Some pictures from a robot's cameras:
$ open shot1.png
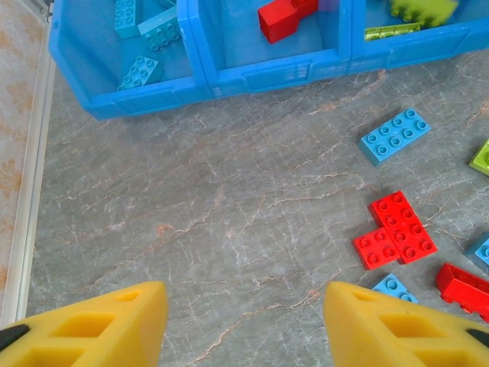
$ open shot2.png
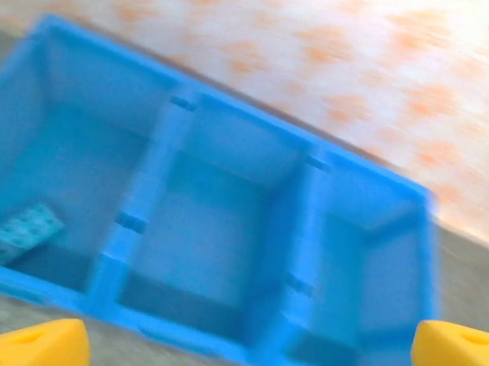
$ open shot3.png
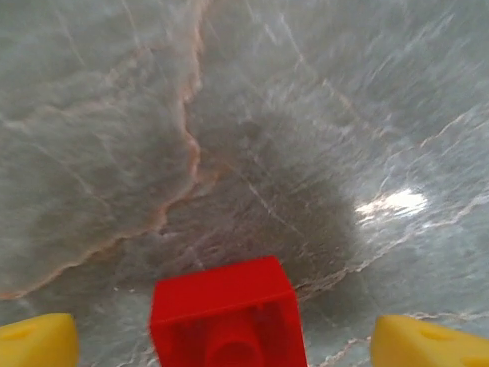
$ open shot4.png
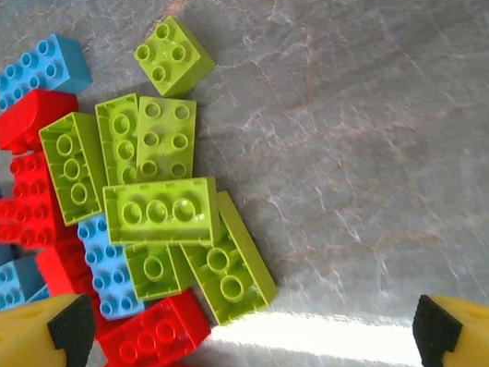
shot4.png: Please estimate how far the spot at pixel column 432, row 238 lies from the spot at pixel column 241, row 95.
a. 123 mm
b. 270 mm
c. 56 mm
a. 123 mm
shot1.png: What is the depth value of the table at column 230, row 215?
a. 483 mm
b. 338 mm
b. 338 mm
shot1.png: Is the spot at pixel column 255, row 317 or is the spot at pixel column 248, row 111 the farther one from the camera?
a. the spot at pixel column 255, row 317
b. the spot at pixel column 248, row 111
b. the spot at pixel column 248, row 111
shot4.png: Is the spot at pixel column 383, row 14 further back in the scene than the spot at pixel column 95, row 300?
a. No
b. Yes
a. No
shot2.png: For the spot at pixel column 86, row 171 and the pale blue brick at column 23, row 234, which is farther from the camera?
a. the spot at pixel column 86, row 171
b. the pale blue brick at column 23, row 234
a. the spot at pixel column 86, row 171
